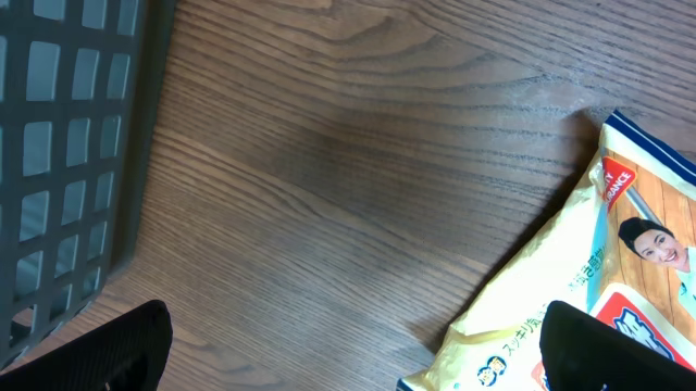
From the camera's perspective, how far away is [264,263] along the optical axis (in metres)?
0.268

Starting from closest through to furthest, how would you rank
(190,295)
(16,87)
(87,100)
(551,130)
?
1. (16,87)
2. (87,100)
3. (551,130)
4. (190,295)

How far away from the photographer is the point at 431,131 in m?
0.220

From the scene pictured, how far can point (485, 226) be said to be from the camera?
226 millimetres

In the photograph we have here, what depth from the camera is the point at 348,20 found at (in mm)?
216

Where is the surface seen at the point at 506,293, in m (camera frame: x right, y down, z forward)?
(0.097, 0.060, 0.218)

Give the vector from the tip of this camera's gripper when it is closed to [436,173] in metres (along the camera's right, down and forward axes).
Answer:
(0.056, -0.049, 0.130)

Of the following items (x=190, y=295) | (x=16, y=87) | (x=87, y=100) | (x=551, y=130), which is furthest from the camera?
(x=190, y=295)

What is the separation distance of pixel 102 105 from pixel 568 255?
27.5cm

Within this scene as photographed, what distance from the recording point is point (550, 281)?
0.207 m

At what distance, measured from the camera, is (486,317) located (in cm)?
22.5

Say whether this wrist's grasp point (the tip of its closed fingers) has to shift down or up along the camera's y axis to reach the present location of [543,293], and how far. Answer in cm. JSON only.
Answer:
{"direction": "down", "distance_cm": 2.4}

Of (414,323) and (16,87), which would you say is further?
(414,323)

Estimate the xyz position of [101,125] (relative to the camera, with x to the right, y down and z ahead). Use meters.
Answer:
(-0.142, -0.041, 0.199)

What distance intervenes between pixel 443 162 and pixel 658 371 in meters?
0.170

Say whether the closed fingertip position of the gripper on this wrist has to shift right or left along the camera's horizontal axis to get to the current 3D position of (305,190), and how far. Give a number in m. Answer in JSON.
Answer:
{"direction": "left", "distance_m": 0.030}

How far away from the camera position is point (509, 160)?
0.701 ft

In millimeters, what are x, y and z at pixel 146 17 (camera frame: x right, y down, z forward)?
(-119, -105, 205)

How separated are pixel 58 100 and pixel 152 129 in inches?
3.67

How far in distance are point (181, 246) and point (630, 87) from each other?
0.319m

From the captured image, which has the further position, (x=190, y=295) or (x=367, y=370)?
(x=190, y=295)

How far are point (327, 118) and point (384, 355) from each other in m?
0.178

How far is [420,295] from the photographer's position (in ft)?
0.809

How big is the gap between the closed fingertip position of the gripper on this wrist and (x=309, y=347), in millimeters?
203

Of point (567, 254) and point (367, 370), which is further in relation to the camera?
point (367, 370)

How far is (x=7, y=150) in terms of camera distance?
0.497ft

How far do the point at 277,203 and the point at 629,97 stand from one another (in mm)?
223
